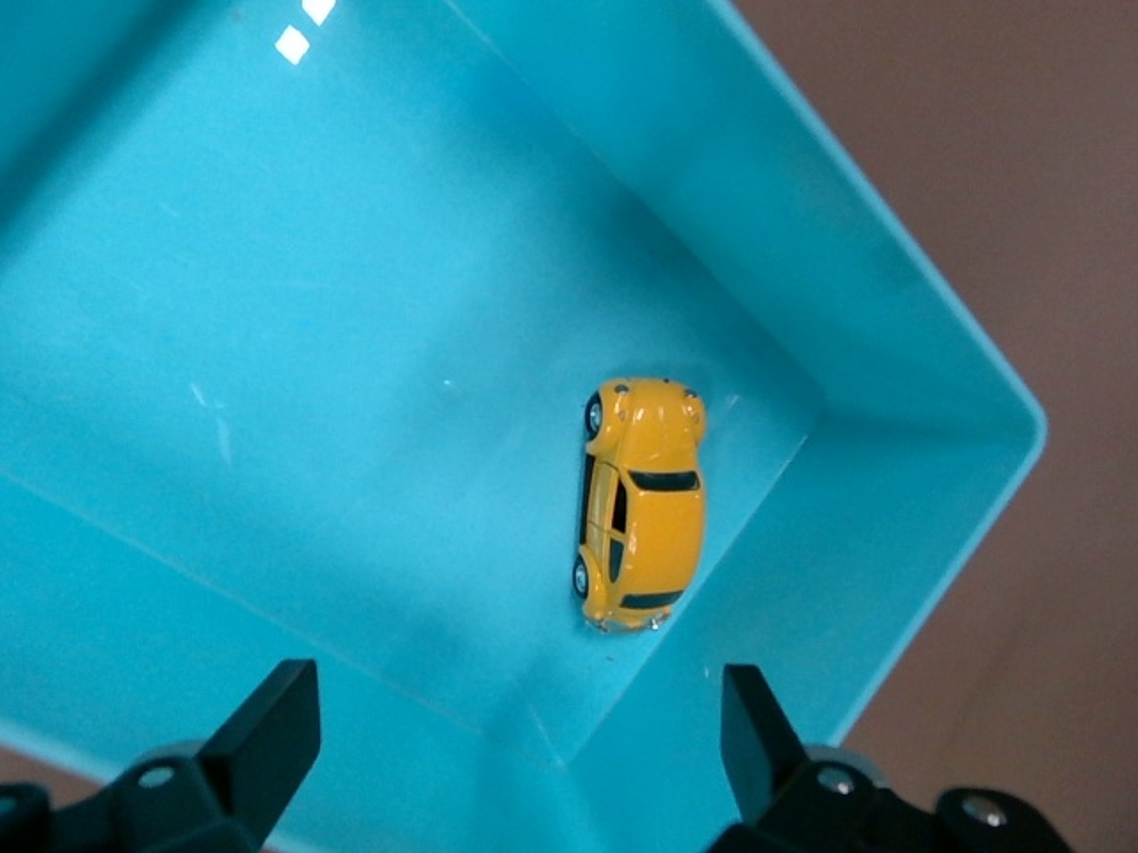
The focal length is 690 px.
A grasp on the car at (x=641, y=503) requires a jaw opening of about 50 mm.
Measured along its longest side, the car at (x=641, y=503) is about 107 mm.
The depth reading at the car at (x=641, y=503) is 264 mm.
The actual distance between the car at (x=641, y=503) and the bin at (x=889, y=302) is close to 115 mm.
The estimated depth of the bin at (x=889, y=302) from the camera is 240 mm.
